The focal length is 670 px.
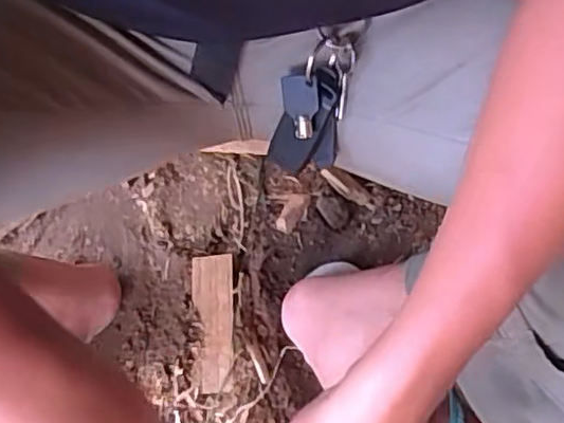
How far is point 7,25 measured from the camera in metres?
0.373

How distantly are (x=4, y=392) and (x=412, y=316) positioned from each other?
7.04 inches

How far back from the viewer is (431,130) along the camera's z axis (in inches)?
15.40

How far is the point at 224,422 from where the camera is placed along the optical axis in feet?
1.844

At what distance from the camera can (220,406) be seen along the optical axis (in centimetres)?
56.8

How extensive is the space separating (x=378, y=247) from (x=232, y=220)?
0.143 m

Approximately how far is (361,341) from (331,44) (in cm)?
22.6

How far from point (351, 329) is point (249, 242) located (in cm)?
16.3

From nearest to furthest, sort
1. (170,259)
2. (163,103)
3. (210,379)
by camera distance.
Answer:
(163,103) → (210,379) → (170,259)

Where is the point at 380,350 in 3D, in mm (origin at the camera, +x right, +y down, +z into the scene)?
(46, 65, 314)

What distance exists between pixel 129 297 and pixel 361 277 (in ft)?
0.782

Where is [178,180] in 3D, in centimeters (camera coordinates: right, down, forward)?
(-10.3, -3.1, 66.5)

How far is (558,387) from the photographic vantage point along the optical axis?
412 mm

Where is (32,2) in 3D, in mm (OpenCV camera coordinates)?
(-143, -120, 383)

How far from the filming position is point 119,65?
1.333 ft

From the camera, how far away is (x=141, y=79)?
41.2 centimetres

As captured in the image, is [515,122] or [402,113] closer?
[515,122]

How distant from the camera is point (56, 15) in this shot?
0.391m

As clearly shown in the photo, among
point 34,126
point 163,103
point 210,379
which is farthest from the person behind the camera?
point 210,379

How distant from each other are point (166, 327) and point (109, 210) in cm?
13.7

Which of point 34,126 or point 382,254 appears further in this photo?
point 382,254

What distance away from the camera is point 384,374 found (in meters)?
0.309

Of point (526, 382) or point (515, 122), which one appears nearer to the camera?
point (515, 122)
